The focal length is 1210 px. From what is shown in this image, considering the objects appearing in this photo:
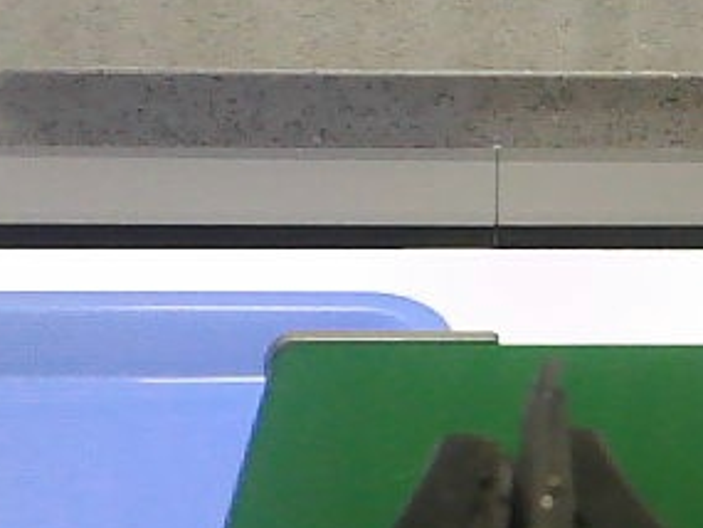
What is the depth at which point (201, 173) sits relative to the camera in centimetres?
59.9

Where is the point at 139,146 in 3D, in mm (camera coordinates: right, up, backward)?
(-99, 56, -590)

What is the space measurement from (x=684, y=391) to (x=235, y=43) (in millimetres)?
299

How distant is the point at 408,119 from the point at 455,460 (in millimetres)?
465

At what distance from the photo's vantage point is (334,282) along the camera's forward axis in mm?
585

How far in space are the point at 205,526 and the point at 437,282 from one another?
18.2 cm

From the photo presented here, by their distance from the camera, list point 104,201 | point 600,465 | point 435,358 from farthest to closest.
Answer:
point 104,201 > point 435,358 > point 600,465

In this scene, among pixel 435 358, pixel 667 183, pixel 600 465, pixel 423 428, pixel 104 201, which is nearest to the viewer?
pixel 600 465

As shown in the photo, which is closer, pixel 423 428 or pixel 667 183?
pixel 423 428

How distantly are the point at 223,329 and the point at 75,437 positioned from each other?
7.0cm

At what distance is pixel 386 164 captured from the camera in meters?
0.585

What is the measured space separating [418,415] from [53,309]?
19.4cm

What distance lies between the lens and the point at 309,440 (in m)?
0.383

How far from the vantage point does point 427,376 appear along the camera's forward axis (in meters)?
0.405

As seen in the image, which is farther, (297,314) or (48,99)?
(48,99)

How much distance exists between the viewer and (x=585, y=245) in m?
0.602

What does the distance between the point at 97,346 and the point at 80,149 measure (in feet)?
0.388

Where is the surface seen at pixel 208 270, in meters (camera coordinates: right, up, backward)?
(-0.068, -0.003, -0.599)

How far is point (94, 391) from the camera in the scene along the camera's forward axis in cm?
51.9

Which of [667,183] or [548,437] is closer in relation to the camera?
[548,437]

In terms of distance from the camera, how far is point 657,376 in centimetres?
39.5

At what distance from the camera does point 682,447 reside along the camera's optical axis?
365 millimetres

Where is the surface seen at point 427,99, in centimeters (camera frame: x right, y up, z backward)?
(3.5, 7.6, -55.9)
